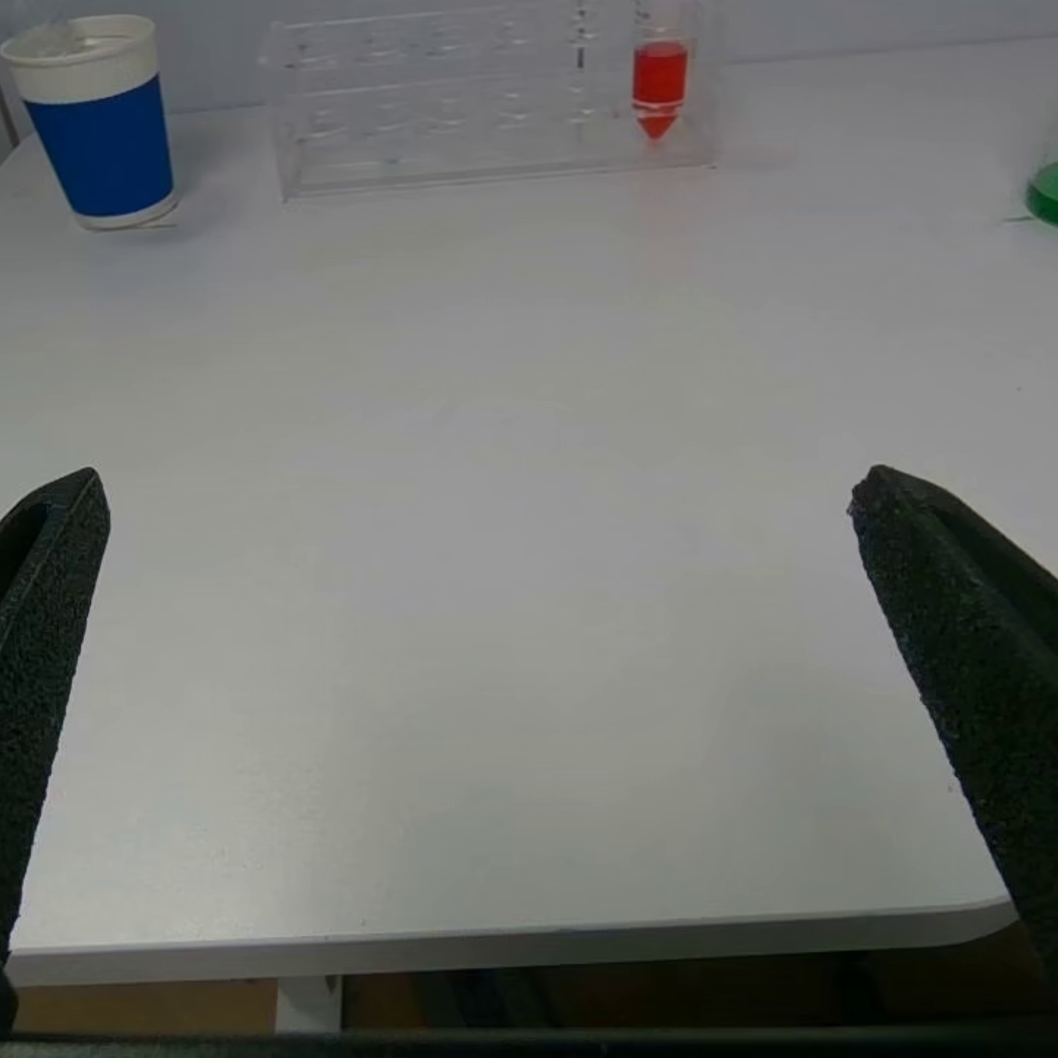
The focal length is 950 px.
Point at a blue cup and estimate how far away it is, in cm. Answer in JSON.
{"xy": [102, 124], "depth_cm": 48.8}
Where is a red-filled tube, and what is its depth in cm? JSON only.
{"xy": [659, 80], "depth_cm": 50.3}
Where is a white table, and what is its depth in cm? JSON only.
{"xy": [420, 487], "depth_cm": 33.6}
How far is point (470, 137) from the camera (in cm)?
54.8
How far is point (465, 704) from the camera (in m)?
0.26
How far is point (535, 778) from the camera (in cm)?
24.3
